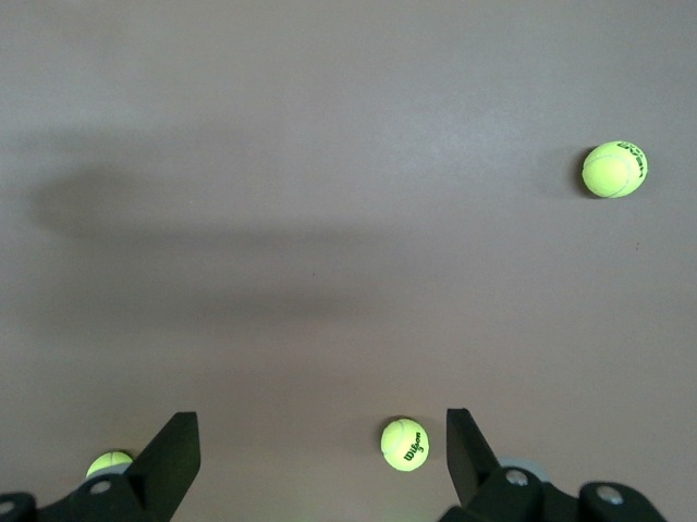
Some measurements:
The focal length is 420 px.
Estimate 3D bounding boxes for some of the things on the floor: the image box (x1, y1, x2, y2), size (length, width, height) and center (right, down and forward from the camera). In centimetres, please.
yellow tennis ball: [583, 141, 648, 198]; [6.3, 5.9, 6.2]; [31.5, -11.1, 50.7] cm
yellow tennis ball: [381, 418, 429, 472]; [6.1, 5.8, 6.1]; [8.2, 25.7, 60.5] cm

